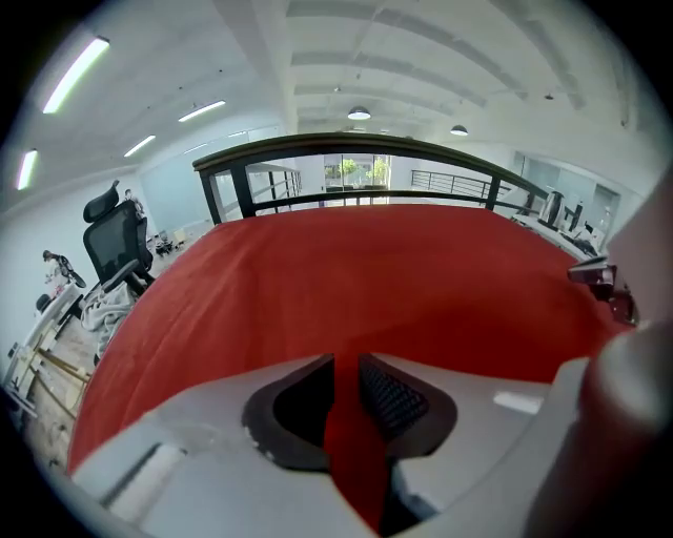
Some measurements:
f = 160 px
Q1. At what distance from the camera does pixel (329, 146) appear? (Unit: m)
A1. 0.46 m

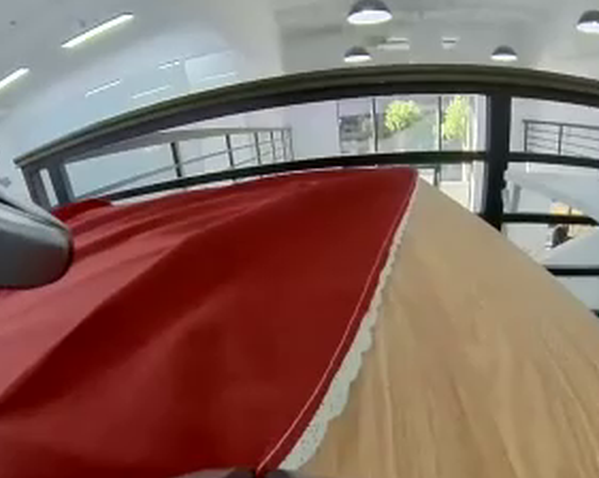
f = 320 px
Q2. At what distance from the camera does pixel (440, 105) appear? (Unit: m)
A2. 7.62 m

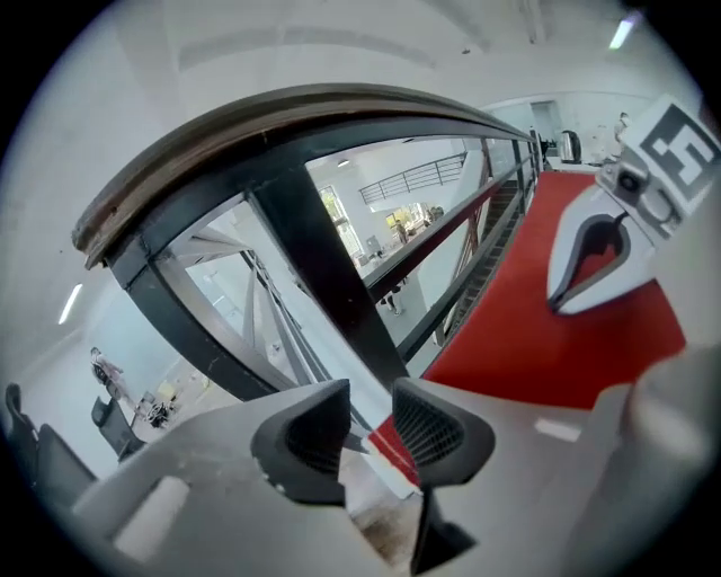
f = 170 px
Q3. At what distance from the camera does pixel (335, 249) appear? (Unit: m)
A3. 0.15 m

